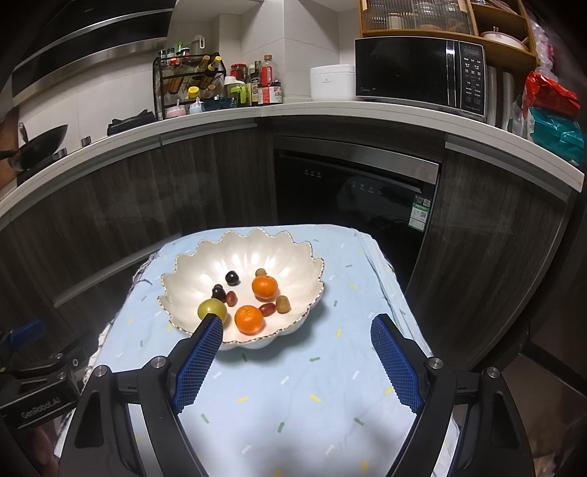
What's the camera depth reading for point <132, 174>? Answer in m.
0.509 metres

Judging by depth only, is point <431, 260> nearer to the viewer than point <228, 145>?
yep

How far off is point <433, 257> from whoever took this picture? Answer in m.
0.489 metres

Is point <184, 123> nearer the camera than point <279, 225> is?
yep

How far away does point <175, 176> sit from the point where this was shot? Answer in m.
0.612 metres

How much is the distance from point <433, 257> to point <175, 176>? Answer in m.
0.776 metres

